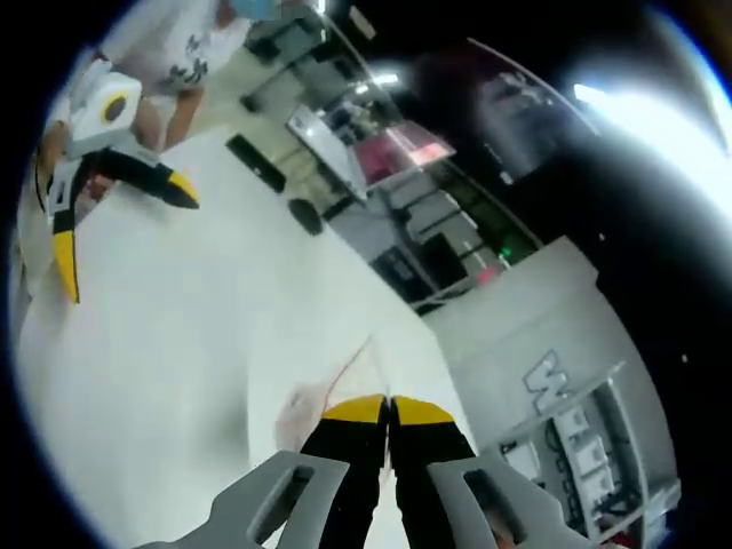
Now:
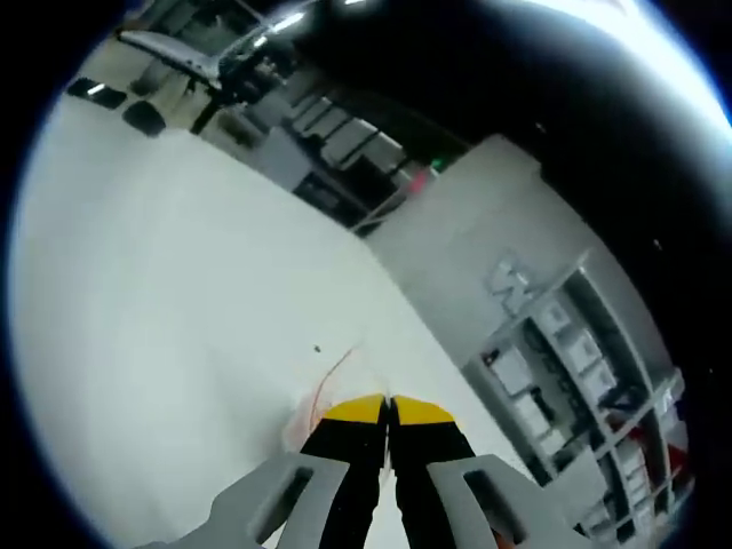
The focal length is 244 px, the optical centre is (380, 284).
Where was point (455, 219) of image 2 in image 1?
[512, 314]
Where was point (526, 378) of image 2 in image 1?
[535, 471]
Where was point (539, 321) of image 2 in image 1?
[559, 423]
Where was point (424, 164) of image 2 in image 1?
[495, 251]
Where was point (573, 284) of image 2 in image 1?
[599, 393]
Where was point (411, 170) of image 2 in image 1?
[482, 258]
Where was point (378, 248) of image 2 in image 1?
[435, 329]
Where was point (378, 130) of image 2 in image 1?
[460, 209]
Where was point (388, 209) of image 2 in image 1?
[455, 294]
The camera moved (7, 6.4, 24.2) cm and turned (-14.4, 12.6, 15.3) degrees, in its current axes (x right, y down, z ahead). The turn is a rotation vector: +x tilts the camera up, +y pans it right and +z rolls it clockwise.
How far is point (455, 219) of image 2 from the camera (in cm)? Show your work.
Same point in image 1: (512, 314)
Lens distortion: too large to triangulate
Estimated depth ≈ 243.8 cm
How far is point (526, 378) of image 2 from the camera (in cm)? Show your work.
Same point in image 1: (535, 471)
Lens distortion: too large to triangulate
Estimated depth ≈ 173.0 cm
